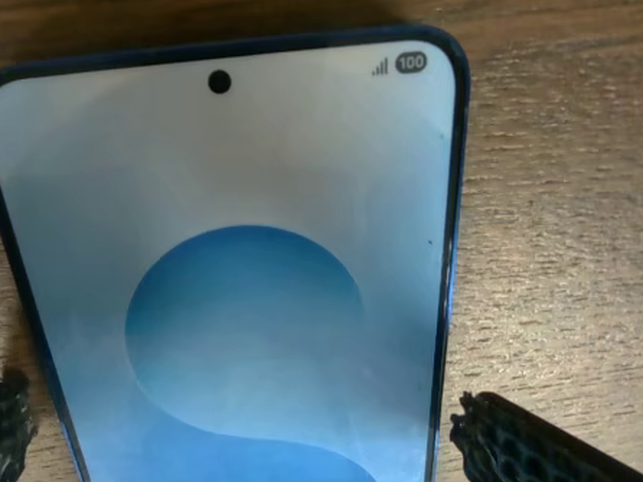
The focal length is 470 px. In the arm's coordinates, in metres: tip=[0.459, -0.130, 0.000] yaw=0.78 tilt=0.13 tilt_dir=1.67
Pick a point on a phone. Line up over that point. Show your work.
Phone: at (221, 179)
Where the gripper would land: (248, 413)
Offset right in the image ≈ -0.005 m
Offset up in the image ≈ 0.049 m
Image right, in the arm's axes = (cos(yaw), sin(yaw)) = (cos(0.78), sin(0.78)) = (0.711, 0.703)
Image up, in the arm's axes = (-sin(yaw), cos(yaw)) = (-0.703, 0.711)
Move = offset right × image right + offset up × image up = -0.005 × (0.711, 0.703) + 0.049 × (-0.703, 0.711) = (-0.038, 0.031) m
Goal = tip + move = (0.459, -0.130) + (-0.038, 0.031) = (0.421, -0.099) m
Distance to move = √((-0.038)² + 0.031²) = 0.049 m
Lined up before the move (within 0.02 m)? 0.049 ≥ 0.02, so no
